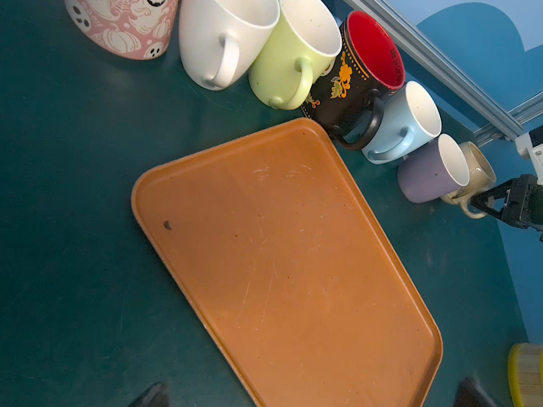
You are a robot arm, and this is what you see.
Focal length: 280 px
Q: In this picture, how far from the camera is the surface at <381, 34>, in millimetres? No need to be exact.
A: 375
Q: In this picture, how far from the camera is the surface at <377, 274>, in millimetres? No need to be exact.
A: 370
Q: In this picture, how far from the camera is the surface at <479, 307>, in millimetres? No need to be exact.
A: 474
Q: In this picture, how far from the camera is the surface at <185, 70>, in millimetres? No need to be exact.
A: 336
Q: In this picture, how far from the camera is the surface at <388, 60>, in millimetres? No need to be exact.
A: 379
